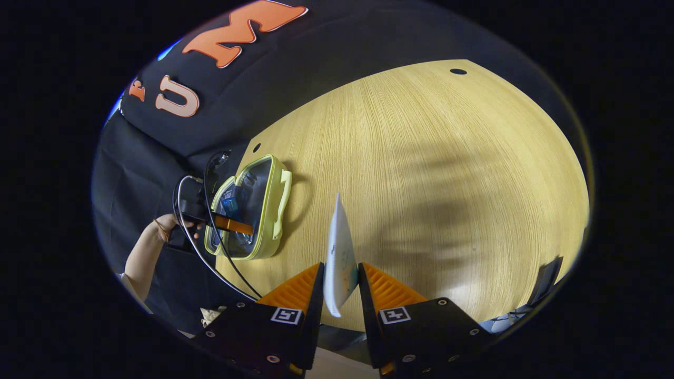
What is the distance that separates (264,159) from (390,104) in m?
0.350

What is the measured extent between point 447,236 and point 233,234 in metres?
0.484

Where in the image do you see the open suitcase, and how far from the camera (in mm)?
(274, 205), 333 mm

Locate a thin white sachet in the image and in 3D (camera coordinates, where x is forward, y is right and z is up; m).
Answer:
(339, 258), at (0.114, 0.002, -0.053)

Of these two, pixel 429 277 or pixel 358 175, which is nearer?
pixel 429 277

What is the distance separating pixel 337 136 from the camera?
14.93 inches

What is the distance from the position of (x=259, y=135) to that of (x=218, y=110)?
0.854 feet

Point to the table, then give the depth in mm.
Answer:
[421, 185], 230 mm

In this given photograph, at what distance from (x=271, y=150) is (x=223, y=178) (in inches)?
19.68

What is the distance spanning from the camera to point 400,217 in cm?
23.1

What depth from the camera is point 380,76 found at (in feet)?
1.288

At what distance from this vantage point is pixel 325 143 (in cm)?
39.4

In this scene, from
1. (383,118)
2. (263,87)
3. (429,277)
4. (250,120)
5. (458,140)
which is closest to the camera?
(429,277)

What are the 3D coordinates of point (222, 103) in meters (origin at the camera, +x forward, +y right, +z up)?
(0.439, -0.436, 0.394)

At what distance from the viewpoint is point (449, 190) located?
0.201m

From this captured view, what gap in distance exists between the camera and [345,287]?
0.357 feet

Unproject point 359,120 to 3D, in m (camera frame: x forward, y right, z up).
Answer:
(0.360, 0.055, 0.198)

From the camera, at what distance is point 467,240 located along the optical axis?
16.2 centimetres

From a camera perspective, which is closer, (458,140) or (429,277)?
(429,277)

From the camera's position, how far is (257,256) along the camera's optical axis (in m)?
0.294
